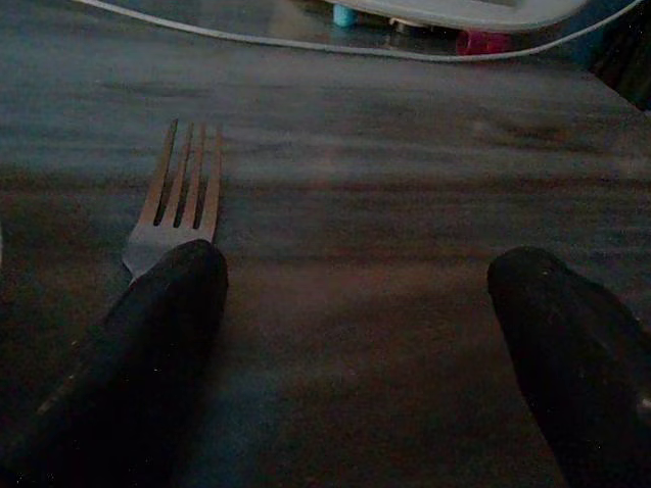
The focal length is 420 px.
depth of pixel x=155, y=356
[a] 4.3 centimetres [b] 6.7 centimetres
[b] 6.7 centimetres
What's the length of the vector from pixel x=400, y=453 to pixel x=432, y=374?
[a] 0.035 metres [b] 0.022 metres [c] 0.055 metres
[b] 0.022 metres
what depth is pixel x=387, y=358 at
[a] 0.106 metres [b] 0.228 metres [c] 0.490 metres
[a] 0.106 metres
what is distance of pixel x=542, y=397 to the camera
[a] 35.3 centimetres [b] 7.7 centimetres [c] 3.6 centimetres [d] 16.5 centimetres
[b] 7.7 centimetres
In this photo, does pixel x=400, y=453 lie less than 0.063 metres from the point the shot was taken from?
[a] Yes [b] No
[b] No
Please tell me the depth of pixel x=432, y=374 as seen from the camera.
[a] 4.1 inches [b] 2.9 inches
[a] 4.1 inches
